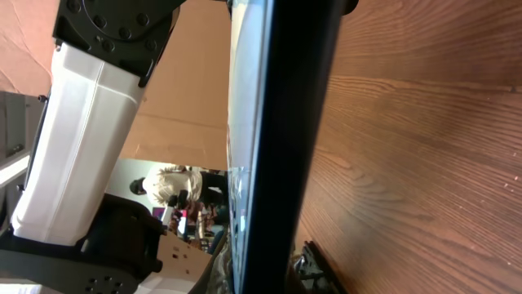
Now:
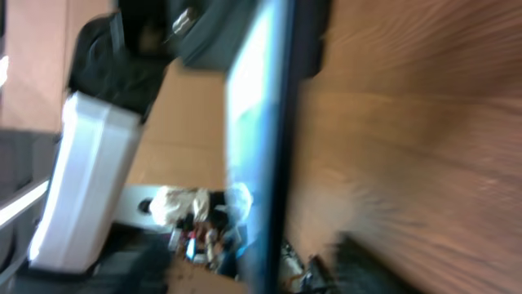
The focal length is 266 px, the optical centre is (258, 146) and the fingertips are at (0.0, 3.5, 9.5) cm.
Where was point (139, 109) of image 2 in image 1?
[138, 70]
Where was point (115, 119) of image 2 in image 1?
[110, 79]
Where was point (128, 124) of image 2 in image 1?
[125, 86]
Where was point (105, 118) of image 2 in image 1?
[99, 76]
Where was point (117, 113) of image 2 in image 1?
[112, 72]
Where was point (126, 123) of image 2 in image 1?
[123, 85]
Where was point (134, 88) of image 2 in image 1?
[135, 42]
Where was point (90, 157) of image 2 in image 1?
[81, 119]
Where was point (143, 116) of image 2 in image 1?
[144, 78]
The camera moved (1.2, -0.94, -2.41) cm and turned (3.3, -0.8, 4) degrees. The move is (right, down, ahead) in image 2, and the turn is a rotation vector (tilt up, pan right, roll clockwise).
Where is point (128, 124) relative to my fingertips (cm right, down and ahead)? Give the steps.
Match in image 1: (125, 86)
Lens distortion: small
Corrected for the turn = (125, 86) rotated by (-3.3, 0.8, -4) degrees = (128, 111)
Shift in y = 111 - 124 = -13 px
Pixels from centre = 111 - 146 = -35 px
Depth = (focal length * move down - pixels from centre * move ahead) / shift = (266 * (-0.94) - (-35) * (-2.41)) / (-13) = (-250.04 - 84.35) / (-13) = -334.39 / (-13) = 25.7 cm
Right of the camera = (x - centre x) * depth / focal length = (128 - 258) * 25.7 / 266 = -12.6 cm
Down from the camera = (y - centre y) * depth / focal length = (124 - 146) * 25.7 / 266 = -2.1 cm
Offset = (right, down, depth) - fingertips = (-12.6, -2.1, 25.7) - (0.0, 3.5, 9.5) = (-12.6, -5.6, 16.2) cm
If I closed now, would that point be between the fingertips? no
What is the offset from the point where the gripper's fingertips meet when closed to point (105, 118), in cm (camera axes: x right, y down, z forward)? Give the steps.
Match in image 1: (99, 76)
Lens distortion: small
Corrected for the turn = (99, 76) rotated by (-3.3, 0.8, -4) degrees = (102, 103)
Shift in y = 103 - 118 = -15 px
Pixels from centre = 103 - 146 = -43 px
Depth = (focal length * move down - pixels from centre * move ahead) / shift = (266 * (-0.94) - (-43) * (-2.41)) / (-15) = (-250.04 - 103.63) / (-15) = -353.67 / (-15) = 23.6 cm
Right of the camera = (x - centre x) * depth / focal length = (105 - 258) * 23.6 / 266 = -13.6 cm
Down from the camera = (y - centre y) * depth / focal length = (118 - 146) * 23.6 / 266 = -2.5 cm
Offset = (right, down, depth) - fingertips = (-13.6, -2.5, 23.6) - (0.0, 3.5, 9.5) = (-13.6, -6.0, 14.1) cm
If I closed now, would that point be between the fingertips? no
